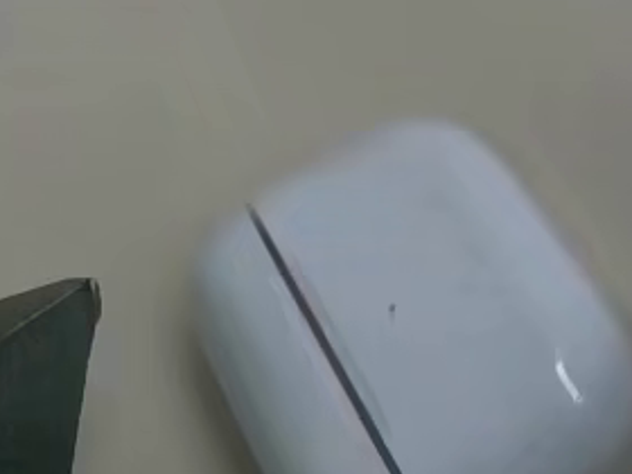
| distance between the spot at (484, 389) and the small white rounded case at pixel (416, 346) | 0.8cm |
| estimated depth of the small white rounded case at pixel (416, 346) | 9.7cm |
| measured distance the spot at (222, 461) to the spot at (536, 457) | 3.9cm |
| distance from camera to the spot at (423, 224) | 10.4cm |
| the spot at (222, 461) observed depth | 11.0cm |
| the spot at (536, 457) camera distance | 9.3cm |
